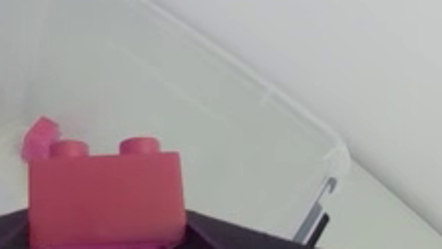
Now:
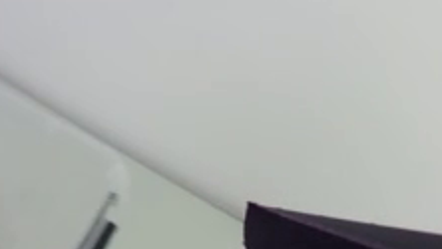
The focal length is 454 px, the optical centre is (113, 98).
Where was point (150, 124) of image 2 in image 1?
[348, 100]
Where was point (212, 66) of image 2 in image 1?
[420, 43]
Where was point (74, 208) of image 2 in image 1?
[279, 188]
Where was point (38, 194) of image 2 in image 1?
[239, 167]
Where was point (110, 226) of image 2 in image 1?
[325, 217]
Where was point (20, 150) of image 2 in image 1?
[225, 115]
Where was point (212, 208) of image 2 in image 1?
[399, 200]
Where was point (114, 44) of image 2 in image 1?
[318, 8]
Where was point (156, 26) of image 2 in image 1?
out of view
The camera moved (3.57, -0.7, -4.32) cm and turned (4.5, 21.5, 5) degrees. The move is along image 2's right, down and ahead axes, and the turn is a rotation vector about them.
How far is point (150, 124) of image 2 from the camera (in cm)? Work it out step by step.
In image 1: (348, 100)
Lens distortion: too large to triangulate
Depth ≈ 64.2 cm
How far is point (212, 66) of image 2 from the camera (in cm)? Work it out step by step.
In image 1: (420, 43)
Lens distortion: too large to triangulate
Depth ≈ 58.1 cm
